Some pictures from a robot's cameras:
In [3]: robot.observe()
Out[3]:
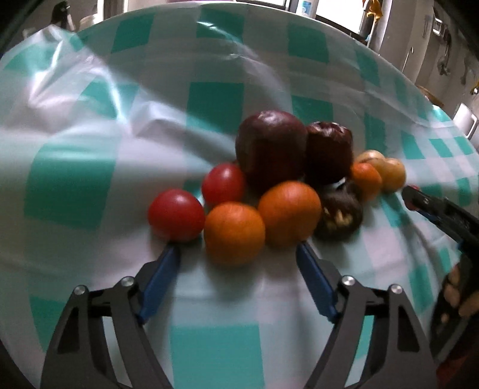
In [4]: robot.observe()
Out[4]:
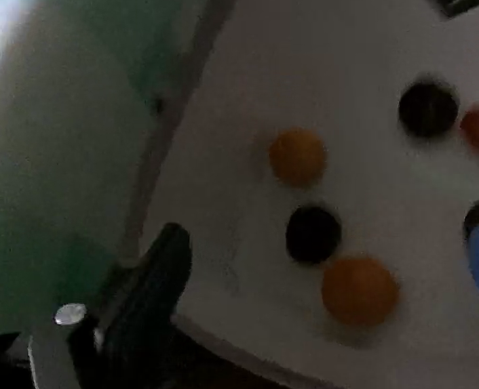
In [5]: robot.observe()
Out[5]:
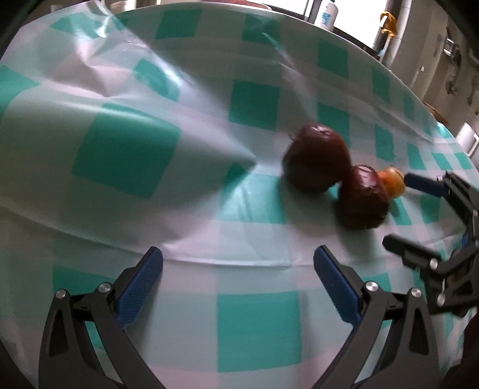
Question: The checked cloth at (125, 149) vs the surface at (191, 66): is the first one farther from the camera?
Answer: No.

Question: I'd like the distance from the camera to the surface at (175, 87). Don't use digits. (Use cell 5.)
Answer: Sixteen centimetres.

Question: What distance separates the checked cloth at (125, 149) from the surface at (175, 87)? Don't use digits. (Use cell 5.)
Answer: Eleven centimetres.

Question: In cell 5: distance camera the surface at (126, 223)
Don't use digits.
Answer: Ten centimetres.

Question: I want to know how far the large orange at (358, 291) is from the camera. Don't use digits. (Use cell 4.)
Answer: Twenty-three centimetres.

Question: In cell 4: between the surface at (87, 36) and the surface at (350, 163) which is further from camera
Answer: The surface at (350, 163).

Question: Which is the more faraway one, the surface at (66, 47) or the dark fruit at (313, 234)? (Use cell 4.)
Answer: The dark fruit at (313, 234).

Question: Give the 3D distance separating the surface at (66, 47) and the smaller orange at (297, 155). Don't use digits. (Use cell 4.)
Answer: Nineteen centimetres.

